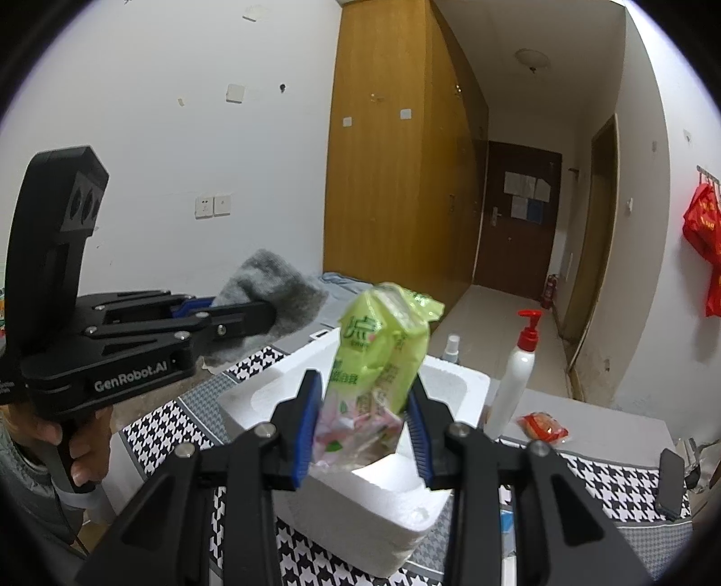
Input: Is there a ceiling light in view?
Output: Yes, there is a round light on the ceiling.
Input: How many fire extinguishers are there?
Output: Just one.
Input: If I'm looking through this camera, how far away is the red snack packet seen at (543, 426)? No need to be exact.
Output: 13 in
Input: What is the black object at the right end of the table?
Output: It looks like a black smartphone.
